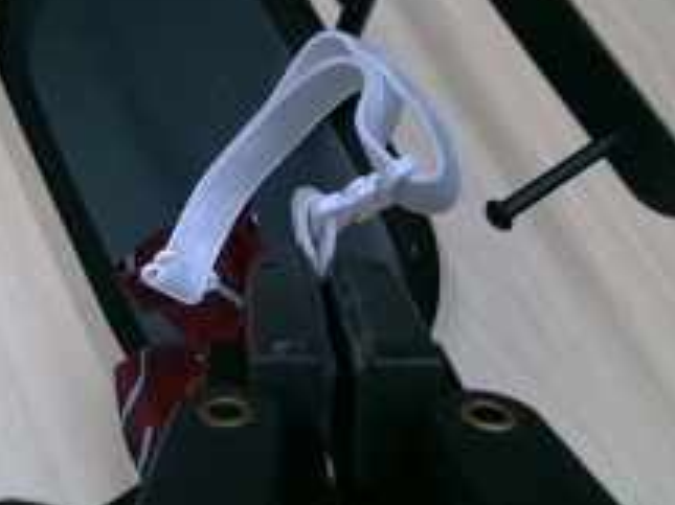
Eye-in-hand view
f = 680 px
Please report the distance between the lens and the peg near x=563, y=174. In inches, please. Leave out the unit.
6.9

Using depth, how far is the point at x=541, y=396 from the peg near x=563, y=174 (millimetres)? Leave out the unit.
200

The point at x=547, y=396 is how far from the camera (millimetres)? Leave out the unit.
349

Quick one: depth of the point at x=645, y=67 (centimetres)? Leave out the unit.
41.0

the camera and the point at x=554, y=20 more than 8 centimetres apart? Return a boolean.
True

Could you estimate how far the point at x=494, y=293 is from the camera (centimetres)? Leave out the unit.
35.7

